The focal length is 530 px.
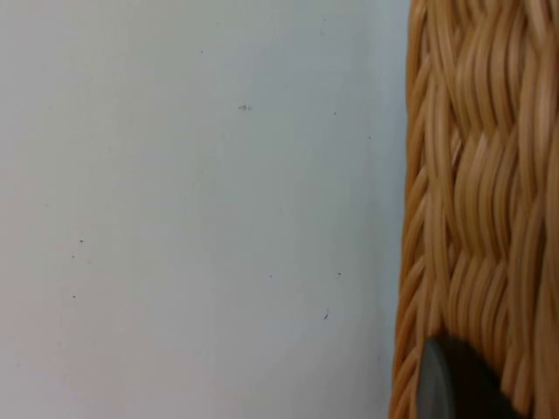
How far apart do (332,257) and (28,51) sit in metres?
0.168

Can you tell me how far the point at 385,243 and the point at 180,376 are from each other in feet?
0.448

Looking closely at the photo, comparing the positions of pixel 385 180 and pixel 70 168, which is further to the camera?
pixel 385 180

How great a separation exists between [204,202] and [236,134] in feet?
0.119

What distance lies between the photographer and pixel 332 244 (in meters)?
0.284

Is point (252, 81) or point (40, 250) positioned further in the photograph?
point (252, 81)

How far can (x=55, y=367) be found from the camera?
207mm

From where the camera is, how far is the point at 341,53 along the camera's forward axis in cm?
28.7

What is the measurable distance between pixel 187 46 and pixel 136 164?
0.058 m

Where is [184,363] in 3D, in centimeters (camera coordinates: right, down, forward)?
(-4.3, 6.4, 23.7)

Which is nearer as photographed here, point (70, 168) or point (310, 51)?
point (70, 168)

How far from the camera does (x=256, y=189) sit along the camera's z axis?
0.848 feet

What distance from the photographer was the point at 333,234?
0.933 ft

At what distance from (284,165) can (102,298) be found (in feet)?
0.350

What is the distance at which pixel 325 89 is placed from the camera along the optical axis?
28.1 centimetres

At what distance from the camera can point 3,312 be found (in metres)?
0.198

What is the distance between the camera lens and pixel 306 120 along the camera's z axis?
0.275 m

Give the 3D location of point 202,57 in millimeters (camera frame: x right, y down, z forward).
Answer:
(-36, -73, 243)

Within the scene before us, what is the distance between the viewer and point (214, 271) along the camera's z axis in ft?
0.805

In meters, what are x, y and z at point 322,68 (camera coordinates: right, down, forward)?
(0.021, -0.079, 0.280)

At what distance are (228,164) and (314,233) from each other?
60 millimetres
